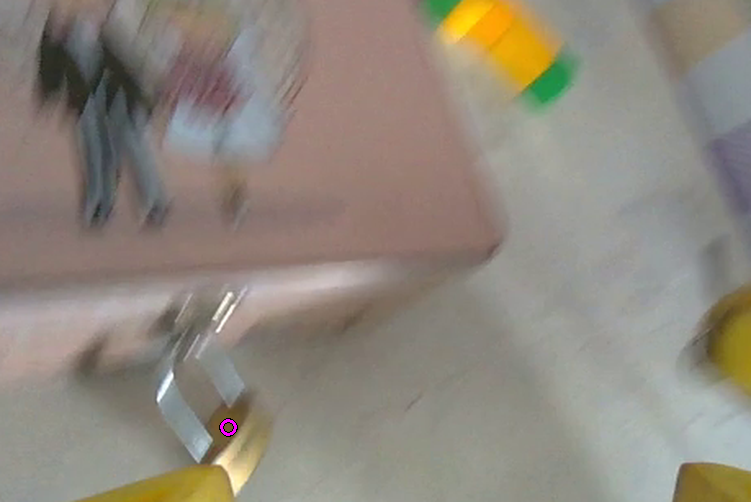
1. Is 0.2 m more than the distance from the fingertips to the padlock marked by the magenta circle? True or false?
true
